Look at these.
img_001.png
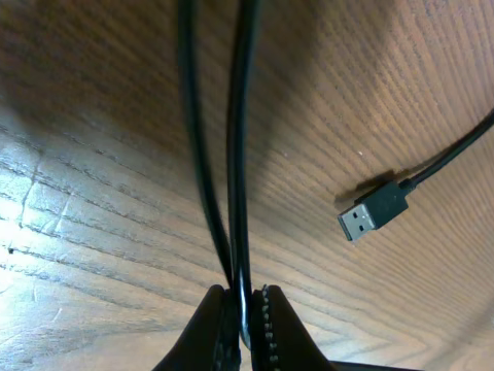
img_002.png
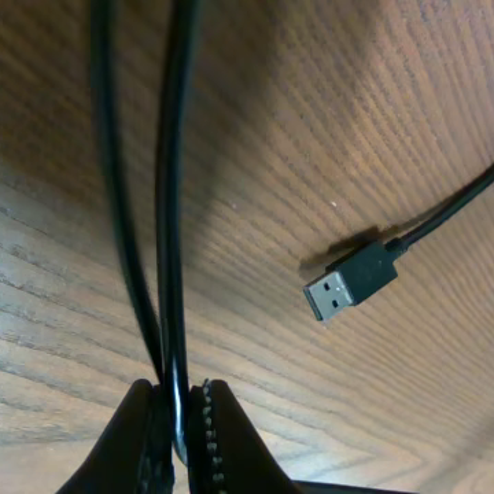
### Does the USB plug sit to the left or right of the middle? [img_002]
Right.

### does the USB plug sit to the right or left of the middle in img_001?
Right.

